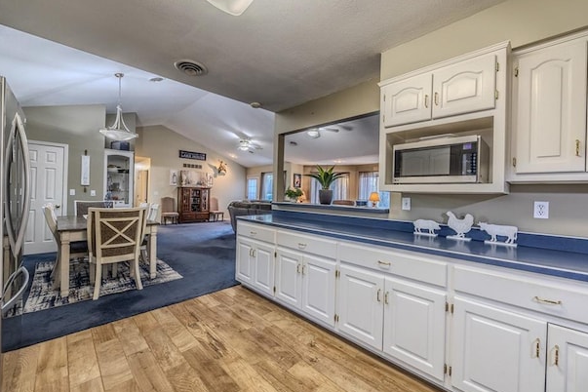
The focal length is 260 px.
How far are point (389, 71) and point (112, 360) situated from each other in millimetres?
2999

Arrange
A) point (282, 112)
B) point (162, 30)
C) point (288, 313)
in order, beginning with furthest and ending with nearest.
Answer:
point (282, 112) > point (288, 313) > point (162, 30)

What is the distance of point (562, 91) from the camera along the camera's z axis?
1459 millimetres

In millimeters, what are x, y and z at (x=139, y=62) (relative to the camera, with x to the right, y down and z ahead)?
(-1460, -1262, 2484)

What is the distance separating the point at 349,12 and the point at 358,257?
168 centimetres

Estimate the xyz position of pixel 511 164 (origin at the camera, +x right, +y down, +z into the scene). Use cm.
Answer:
(136, -20, 165)

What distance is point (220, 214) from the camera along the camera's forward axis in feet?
34.9

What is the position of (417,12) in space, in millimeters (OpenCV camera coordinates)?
(820, -1217, 1726)

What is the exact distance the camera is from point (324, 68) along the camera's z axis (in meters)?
2.49

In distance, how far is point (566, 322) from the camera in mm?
1172

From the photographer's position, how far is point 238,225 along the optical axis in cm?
310

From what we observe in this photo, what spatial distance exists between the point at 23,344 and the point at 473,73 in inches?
146

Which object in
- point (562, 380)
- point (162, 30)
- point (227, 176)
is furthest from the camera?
point (227, 176)

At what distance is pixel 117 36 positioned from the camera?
2.06 metres

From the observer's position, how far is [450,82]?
178 centimetres

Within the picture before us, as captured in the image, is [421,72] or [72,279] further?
[72,279]

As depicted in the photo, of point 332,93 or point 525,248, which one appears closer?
point 525,248

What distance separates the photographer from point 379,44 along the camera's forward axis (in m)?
2.09

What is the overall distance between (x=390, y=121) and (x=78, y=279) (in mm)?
4141

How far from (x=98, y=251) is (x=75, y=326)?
0.79m

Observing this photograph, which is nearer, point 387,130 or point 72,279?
point 387,130

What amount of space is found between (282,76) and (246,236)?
177 centimetres

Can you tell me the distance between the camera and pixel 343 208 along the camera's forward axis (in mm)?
2882
